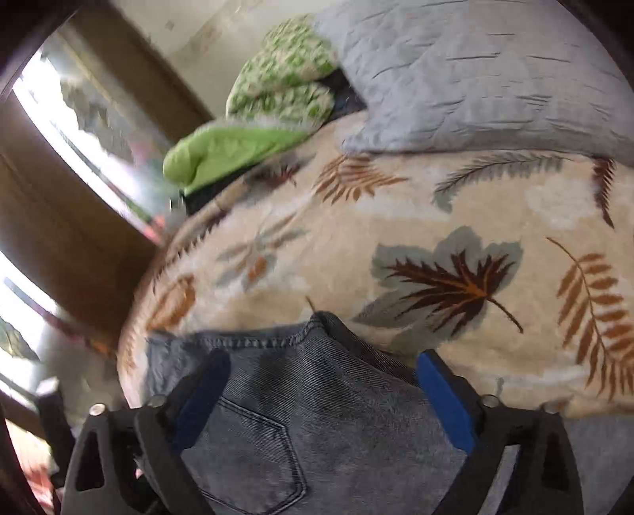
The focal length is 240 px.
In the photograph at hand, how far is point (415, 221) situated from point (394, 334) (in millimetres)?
128

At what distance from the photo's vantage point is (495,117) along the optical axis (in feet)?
0.648

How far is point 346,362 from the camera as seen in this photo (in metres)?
0.162

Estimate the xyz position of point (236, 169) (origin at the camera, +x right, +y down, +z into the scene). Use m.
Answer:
(-0.184, -0.238, 0.467)

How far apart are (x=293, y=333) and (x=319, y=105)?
1.494ft

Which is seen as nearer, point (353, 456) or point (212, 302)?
point (353, 456)

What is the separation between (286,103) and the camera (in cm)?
40.9

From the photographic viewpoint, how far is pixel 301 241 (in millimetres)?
301

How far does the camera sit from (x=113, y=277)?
655 mm

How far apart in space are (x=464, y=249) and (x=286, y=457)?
0.239 m

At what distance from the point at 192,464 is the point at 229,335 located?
0.456ft

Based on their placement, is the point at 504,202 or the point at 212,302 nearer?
the point at 504,202

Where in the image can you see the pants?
(317,415)

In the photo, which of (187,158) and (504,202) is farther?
(187,158)

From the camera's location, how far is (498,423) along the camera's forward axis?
0.052 metres

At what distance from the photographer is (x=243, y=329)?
0.252m

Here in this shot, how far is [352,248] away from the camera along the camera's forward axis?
26.1 cm

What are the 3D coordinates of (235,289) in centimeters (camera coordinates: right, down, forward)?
(-10.8, 1.3, 29.4)
